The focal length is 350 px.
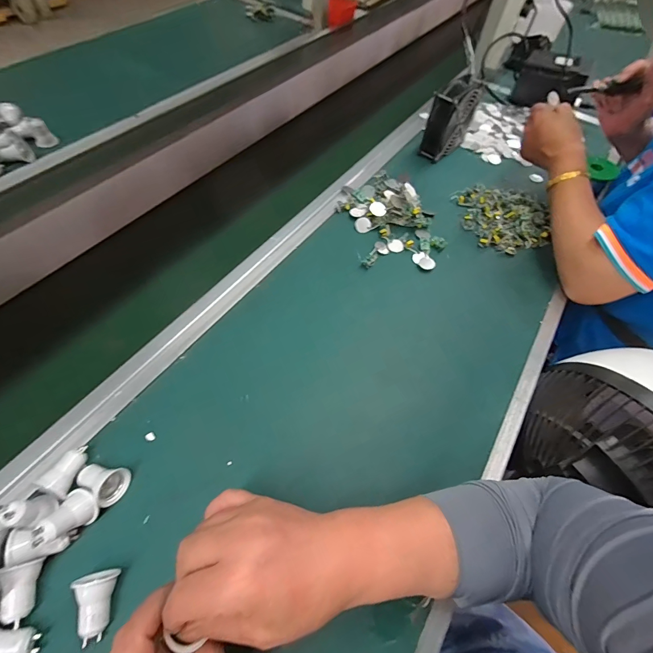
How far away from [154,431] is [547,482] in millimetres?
395

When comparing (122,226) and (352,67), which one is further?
(352,67)

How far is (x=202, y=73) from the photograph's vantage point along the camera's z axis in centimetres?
101.9

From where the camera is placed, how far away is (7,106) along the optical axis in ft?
2.136

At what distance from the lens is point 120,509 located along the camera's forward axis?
1.106 feet

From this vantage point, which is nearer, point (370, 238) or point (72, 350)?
point (72, 350)

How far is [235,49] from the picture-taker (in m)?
1.036

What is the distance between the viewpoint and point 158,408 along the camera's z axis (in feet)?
1.289

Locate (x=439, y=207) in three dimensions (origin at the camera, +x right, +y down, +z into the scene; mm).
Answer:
(204, -215, 625)

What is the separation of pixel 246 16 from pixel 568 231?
1.176 m

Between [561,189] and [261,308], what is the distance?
0.481 m

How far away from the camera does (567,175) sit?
1.706ft

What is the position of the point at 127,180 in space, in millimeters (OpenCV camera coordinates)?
(-280, -206, 487)

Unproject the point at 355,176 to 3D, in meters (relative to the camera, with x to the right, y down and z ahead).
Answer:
(0.055, -0.281, 0.649)

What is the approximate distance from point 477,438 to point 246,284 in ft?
1.160

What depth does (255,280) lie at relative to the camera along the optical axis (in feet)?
1.607

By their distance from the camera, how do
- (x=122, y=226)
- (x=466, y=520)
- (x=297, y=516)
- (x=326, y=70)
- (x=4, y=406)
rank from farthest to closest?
(x=326, y=70) → (x=122, y=226) → (x=4, y=406) → (x=466, y=520) → (x=297, y=516)

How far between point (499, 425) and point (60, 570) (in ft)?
1.516

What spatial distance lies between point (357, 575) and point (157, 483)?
22.4cm

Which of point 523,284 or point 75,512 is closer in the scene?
point 75,512

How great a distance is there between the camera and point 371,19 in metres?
1.199

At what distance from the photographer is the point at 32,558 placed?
0.297 m

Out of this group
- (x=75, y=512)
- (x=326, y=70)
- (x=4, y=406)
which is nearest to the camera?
(x=75, y=512)
